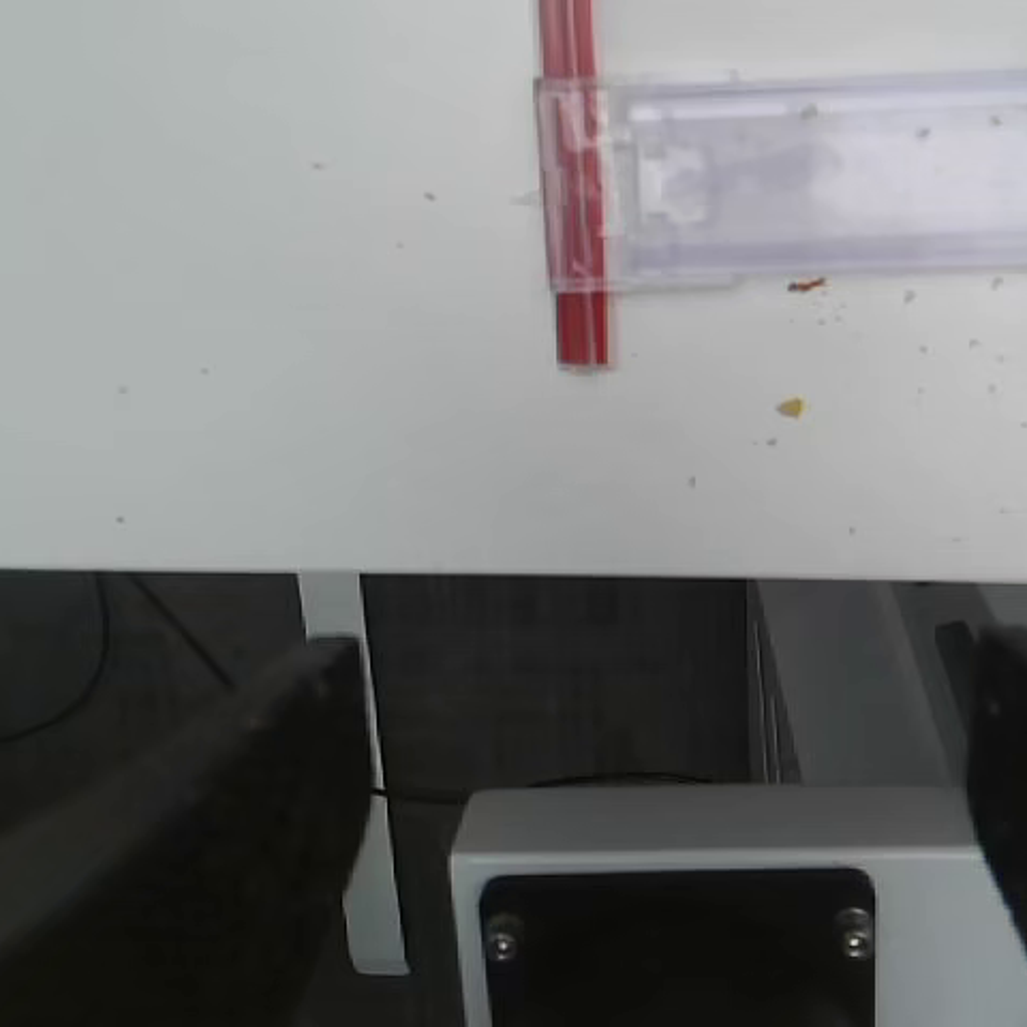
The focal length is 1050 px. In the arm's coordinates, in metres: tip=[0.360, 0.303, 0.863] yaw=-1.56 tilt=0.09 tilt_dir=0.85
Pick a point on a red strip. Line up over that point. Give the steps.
Red strip: pixel (591, 332)
Going straight down, the gripper lands at: (696, 445)
Gap right in the picture ≈ -0.022 m
Gap up in the picture ≈ 0.023 m
Picture right, in the arm's axes = (cos(yaw), sin(yaw)) = (cos(-1.56), sin(-1.56)) = (0.011, -1.000)
Picture up, in the arm's axes = (-sin(yaw), cos(yaw)) = (1.000, 0.011)
Move = gap right · picture right + gap up · picture up = -0.022 · (0.011, -1.000) + 0.023 · (1.000, 0.011) = (0.023, 0.022) m
Target = tip + move = (0.360, 0.303) + (0.023, 0.022) = (0.383, 0.325) m
Distance to move = √(0.023² + 0.022²) = 0.032 m
Lined up before moving (within 0.02 m)? 0.032 ≥ 0.02, so no
